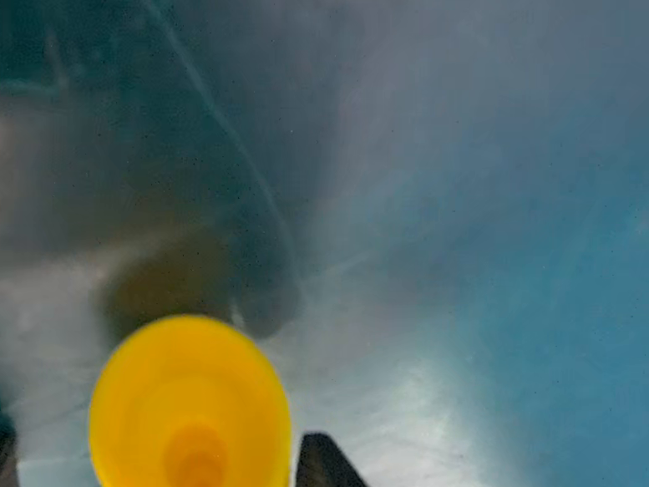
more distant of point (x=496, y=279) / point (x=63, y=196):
Point (x=496, y=279)
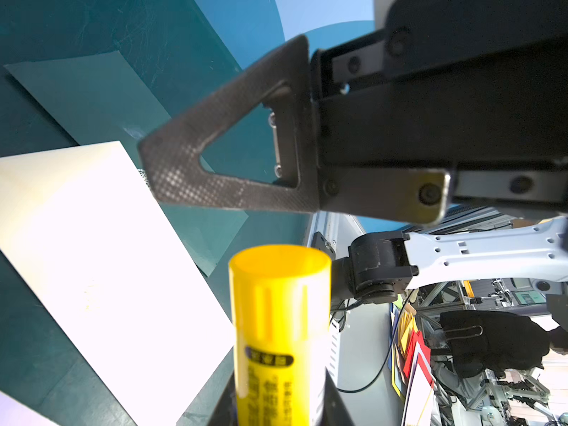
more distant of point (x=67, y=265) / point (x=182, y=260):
Point (x=182, y=260)
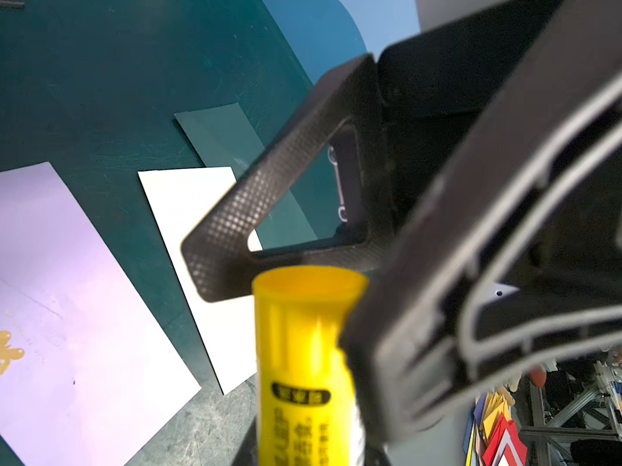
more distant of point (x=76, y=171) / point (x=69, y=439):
Point (x=76, y=171)
